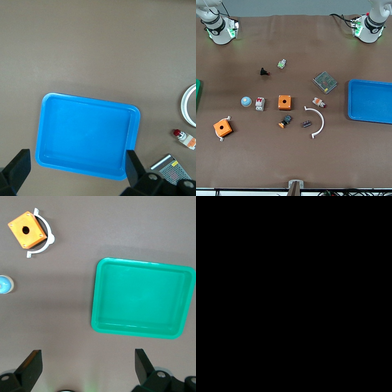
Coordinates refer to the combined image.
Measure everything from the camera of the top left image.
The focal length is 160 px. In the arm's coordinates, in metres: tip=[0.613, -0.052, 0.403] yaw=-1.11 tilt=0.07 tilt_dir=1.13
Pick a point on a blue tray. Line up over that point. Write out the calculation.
Blue tray: at (43, 133)
Where the gripper would land: (90, 111)
Error right in the picture ≈ -0.167 m
Error up in the picture ≈ -0.073 m
Picture right, in the arm's axes = (cos(yaw), sin(yaw)) = (cos(-1.11), sin(-1.11)) = (0.445, -0.896)
Picture up, in the arm's axes = (-sin(yaw), cos(yaw)) = (0.896, 0.445)
Move = error right · picture right + error up · picture up = -0.167 · (0.445, -0.896) + (-0.073) · (0.896, 0.445) = (-0.140, 0.117) m
New position = tip + move = (0.613, -0.052) + (-0.140, 0.117) = (0.473, 0.065) m
Length of the move = √((-0.140)² + 0.117²) = 0.182 m
Lined up before the move (within 0.02 m)? 0.182 ≥ 0.02, so no
